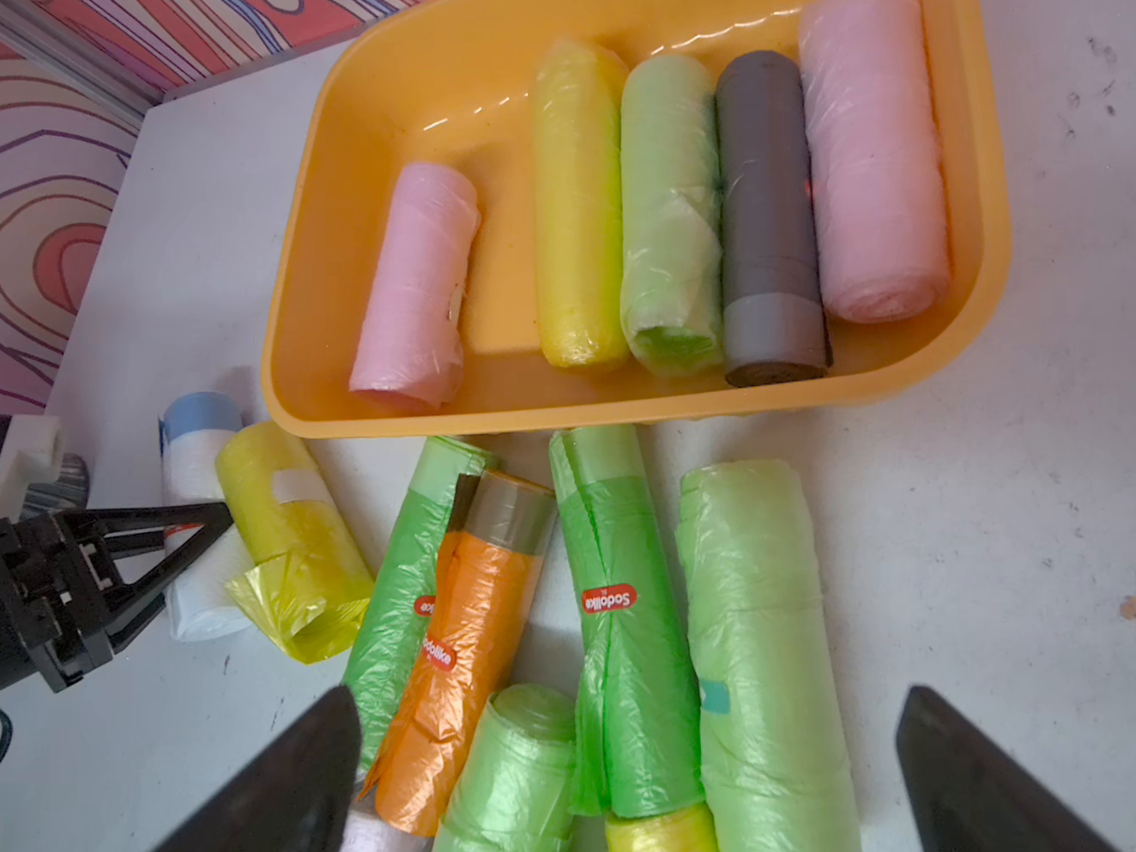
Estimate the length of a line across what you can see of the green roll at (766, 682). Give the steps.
True size ≈ 4.9 cm
Opposite edges: (701, 693), (832, 672)
Apparent size = √((832 - 701)² + (693 - 672)²) = 133 px
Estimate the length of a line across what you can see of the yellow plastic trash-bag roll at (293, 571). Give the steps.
True size ≈ 14.0 cm
Opposite edges: (229, 442), (335, 655)
Apparent size = √((335 - 229)² + (655 - 442)²) = 238 px
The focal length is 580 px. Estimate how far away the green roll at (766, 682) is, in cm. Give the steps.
Distance = focal length · true size / apparent size = 580 · 4.9 / 133 = 21.4 cm
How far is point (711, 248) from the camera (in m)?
0.260
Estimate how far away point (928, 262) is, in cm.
22.8
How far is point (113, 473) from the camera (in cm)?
47.0
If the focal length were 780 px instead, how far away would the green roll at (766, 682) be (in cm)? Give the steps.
Distance = focal length · true size / apparent size = 780 · 4.9 / 133 = 28.7 cm
